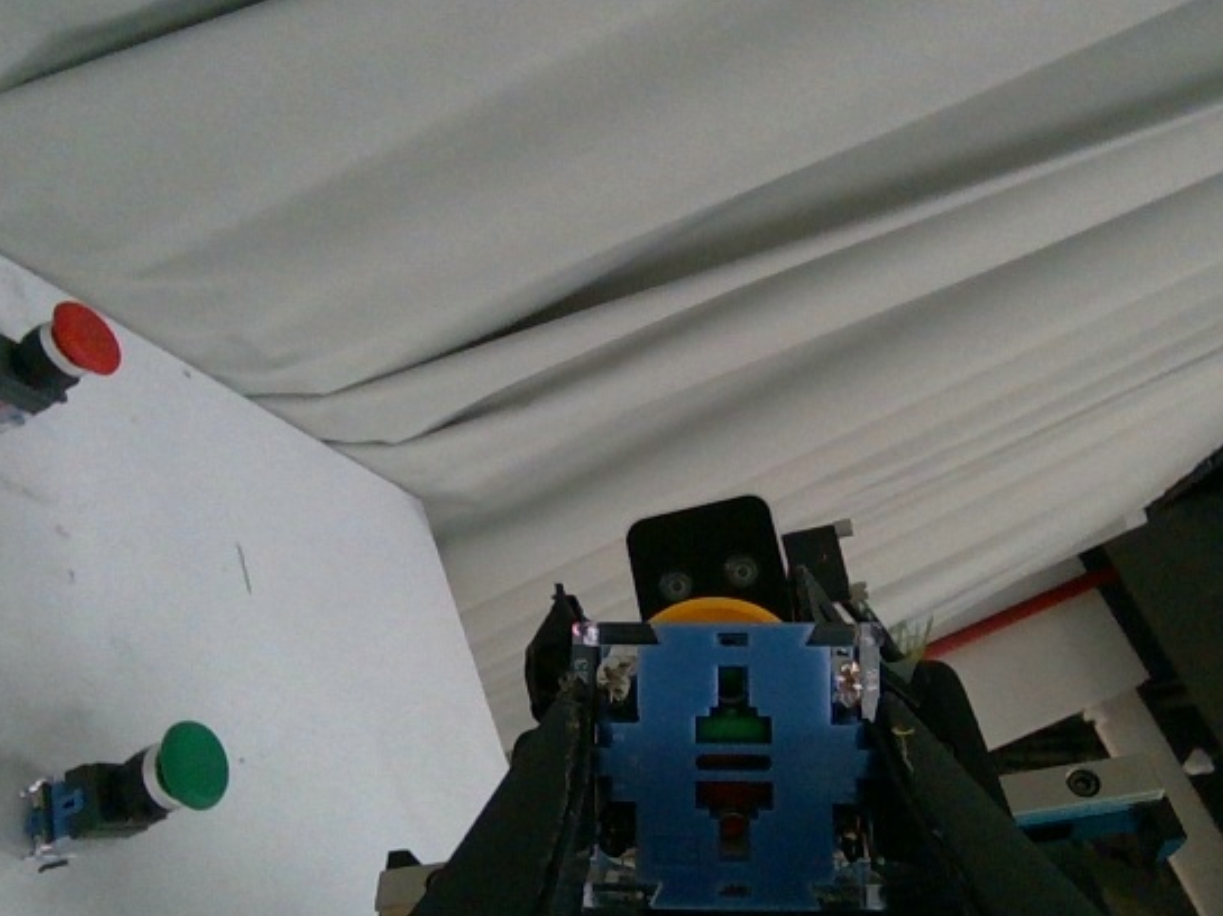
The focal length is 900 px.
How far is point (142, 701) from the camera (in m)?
0.460
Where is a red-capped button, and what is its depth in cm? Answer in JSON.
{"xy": [84, 335], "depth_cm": 42.3}
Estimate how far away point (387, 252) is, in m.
0.587
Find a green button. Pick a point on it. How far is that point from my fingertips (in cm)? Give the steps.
Where the fingertips would meet: at (714, 692), depth ≈ 10.2 cm
Green button: at (194, 771), depth ≈ 37.0 cm
Ahead = object depth − fingertip depth = 37.0 − 10.2 = 26.8 cm
Right of the fingertips ≈ -19.3 cm
Down from the fingertips ≈ 9.0 cm
Total distance = √(ahead² + right² + down²) = √(26.8² + (-19.3)² + 9.0²) = 34.2 cm
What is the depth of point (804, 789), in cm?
9.0
